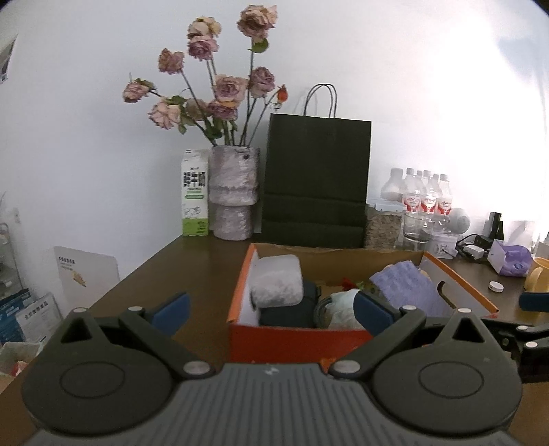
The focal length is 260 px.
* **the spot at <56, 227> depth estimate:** 33.6 in
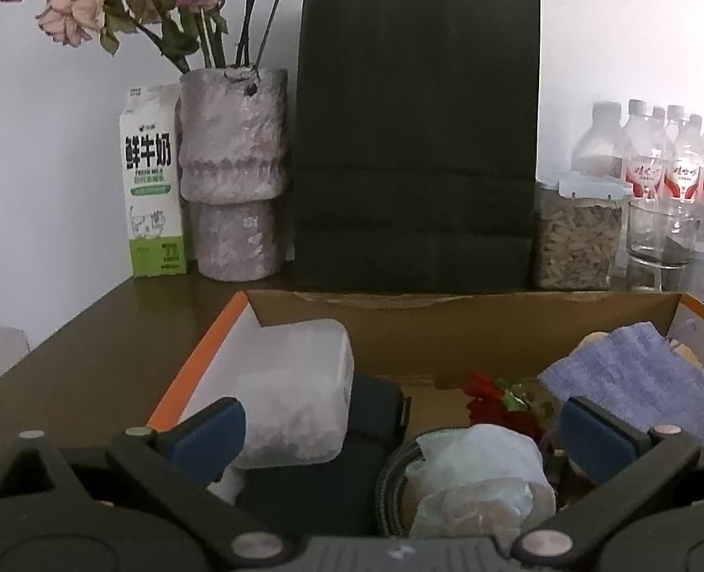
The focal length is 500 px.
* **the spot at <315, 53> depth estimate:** 18.8 in
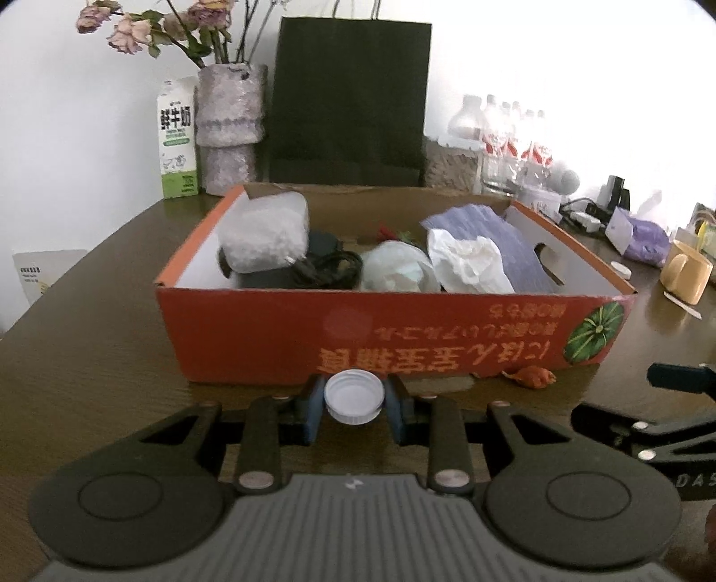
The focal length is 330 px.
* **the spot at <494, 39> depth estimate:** 19.2 in
